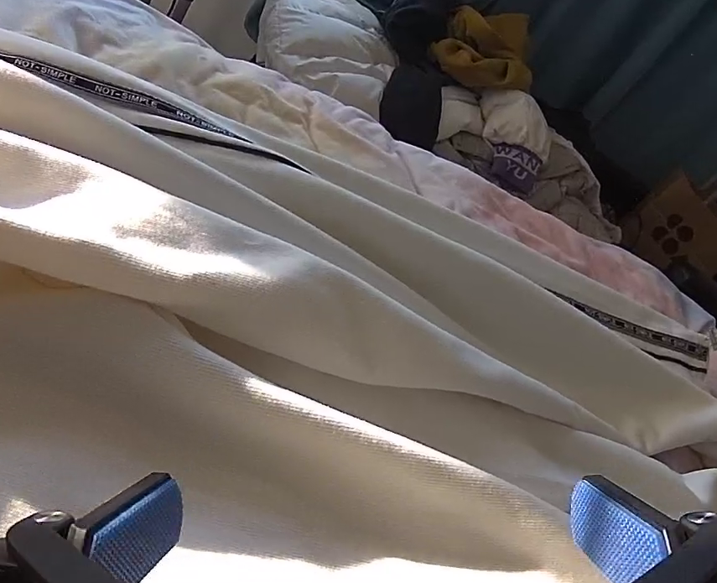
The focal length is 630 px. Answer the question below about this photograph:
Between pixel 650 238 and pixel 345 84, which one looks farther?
pixel 650 238

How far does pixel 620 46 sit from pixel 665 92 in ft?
0.708

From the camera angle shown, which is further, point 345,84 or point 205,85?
point 345,84

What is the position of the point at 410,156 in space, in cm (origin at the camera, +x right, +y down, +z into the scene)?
(5.1, -13.4, 61.1)

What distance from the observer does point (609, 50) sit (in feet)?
5.196

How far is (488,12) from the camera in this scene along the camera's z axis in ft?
4.731

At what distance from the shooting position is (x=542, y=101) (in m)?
1.518

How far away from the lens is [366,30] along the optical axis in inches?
47.33

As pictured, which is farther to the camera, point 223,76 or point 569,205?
point 569,205

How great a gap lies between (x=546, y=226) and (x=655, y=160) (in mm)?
1408

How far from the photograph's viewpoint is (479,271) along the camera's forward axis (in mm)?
369

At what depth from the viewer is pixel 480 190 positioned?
2.073ft

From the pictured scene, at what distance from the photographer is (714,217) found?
158.4 centimetres

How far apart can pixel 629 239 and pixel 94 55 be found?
162.9 centimetres

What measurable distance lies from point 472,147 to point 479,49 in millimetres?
242

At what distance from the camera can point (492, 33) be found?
1.230 metres

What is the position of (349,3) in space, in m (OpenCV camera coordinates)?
(-0.024, -0.616, 1.245)

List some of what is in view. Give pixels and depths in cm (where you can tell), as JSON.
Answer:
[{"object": "cream garment", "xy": [80, 251]}, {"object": "brown paper bag", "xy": [683, 230], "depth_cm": 163.2}]
